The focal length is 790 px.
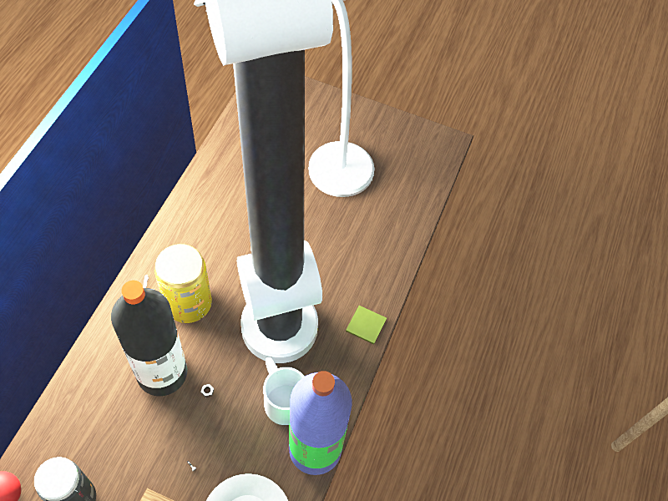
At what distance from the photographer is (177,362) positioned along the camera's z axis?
1.286 m

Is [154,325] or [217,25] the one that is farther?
[154,325]

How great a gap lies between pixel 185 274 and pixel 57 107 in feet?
1.439

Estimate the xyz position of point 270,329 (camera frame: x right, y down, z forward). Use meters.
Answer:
(-0.109, 0.134, 1.342)

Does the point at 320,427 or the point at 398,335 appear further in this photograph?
the point at 398,335

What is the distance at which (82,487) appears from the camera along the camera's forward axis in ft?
3.844

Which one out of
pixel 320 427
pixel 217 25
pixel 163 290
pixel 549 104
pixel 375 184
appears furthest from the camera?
pixel 549 104

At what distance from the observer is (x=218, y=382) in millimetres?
1369

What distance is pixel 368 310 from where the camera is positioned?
1449 millimetres

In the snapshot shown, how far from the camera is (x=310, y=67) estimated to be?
8.980 ft

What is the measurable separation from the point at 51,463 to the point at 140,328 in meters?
0.241

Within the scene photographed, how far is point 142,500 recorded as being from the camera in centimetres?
123.1

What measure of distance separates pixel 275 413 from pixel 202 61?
173.5cm

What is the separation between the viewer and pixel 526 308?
230.9 centimetres

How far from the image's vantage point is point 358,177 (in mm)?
1584

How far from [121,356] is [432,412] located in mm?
1016

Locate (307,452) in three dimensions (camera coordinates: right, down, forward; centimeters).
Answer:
(-4.0, 30.7, 119.7)

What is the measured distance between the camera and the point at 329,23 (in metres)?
0.804

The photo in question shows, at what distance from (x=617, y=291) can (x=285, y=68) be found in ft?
5.841

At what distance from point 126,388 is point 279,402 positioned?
263 mm

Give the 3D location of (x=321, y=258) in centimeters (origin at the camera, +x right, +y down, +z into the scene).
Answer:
(-2.3, 1.5, 150.6)

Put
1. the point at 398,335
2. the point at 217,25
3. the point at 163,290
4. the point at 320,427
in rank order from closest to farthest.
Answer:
the point at 217,25, the point at 320,427, the point at 163,290, the point at 398,335

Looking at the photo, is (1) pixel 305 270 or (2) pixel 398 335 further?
(2) pixel 398 335
